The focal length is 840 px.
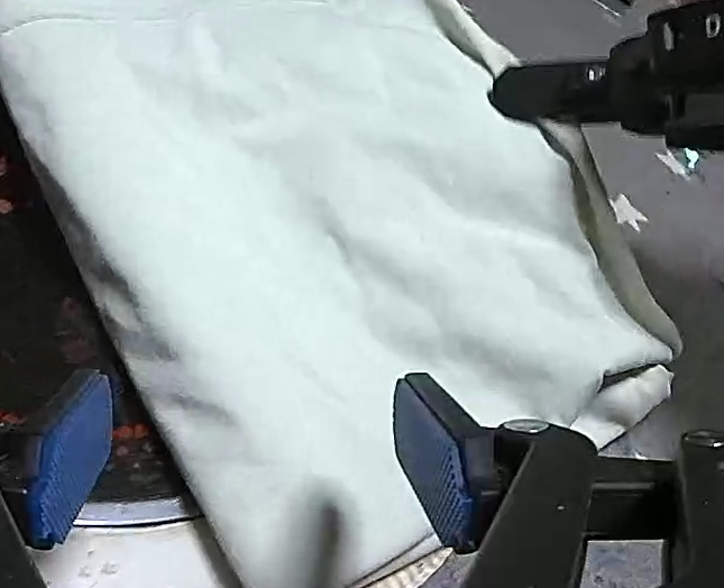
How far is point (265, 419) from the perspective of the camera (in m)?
0.196

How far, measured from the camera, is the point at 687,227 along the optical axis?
0.399 meters

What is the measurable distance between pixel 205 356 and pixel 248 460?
0.091 feet

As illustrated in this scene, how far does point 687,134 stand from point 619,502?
22.2 cm

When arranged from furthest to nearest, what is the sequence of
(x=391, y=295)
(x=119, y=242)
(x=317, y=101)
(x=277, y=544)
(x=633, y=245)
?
(x=633, y=245) > (x=317, y=101) > (x=391, y=295) > (x=119, y=242) > (x=277, y=544)

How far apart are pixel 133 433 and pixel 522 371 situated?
0.109 metres

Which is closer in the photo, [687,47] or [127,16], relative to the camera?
[687,47]

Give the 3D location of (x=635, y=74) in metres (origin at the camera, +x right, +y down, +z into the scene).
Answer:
(0.084, -0.064, 0.237)

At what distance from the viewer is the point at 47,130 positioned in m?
0.225

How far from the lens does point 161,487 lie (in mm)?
196

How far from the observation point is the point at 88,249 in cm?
21.5

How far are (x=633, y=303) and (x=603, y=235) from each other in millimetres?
25

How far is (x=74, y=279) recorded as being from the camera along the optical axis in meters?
0.229

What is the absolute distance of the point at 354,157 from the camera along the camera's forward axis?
257mm

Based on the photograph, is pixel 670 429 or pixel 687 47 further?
pixel 670 429

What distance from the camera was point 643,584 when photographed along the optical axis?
0.237 meters

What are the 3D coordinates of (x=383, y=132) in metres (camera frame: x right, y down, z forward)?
(0.007, -0.051, 0.264)
